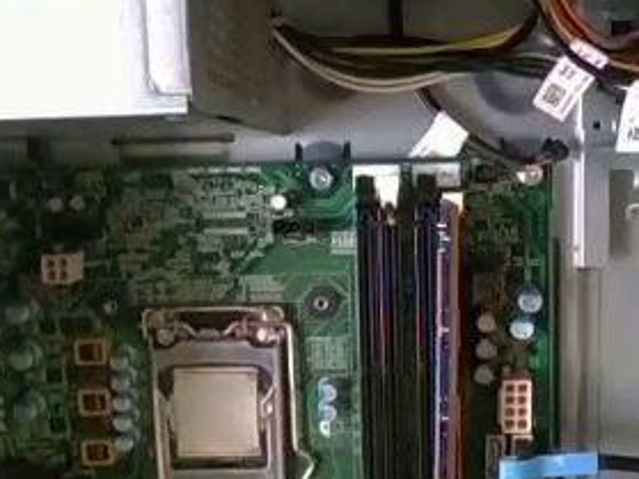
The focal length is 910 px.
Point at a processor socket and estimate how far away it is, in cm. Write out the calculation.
Location: (225, 432)
Endpoints: (151, 401), (291, 397)
Size in pixels = √((291 − 151)² + (401 − 397)²) = 140 px
True size ≈ 4.9 cm
Distance from the camera = focal length × true size ÷ size in pixels = 910 × 4.9 ÷ 140 = 31.9 cm
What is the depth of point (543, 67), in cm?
30.3
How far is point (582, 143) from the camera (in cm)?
31.7
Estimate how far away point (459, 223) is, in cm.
30.4
